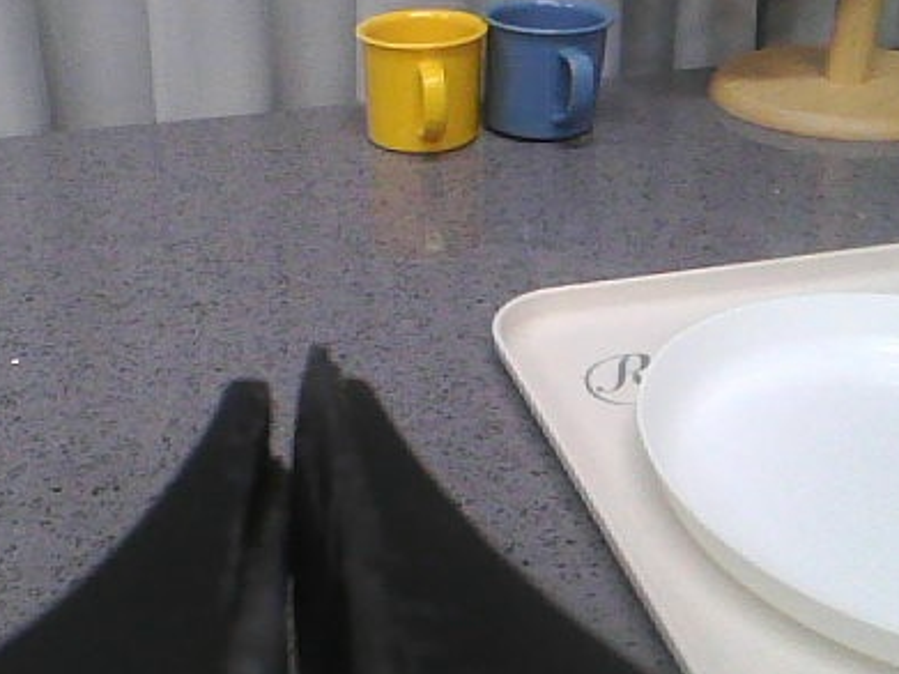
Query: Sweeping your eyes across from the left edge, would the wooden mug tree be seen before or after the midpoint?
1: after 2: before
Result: 1
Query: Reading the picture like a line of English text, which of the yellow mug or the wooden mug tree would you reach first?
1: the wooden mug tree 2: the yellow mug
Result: 2
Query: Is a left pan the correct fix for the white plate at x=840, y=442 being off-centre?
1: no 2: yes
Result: 1
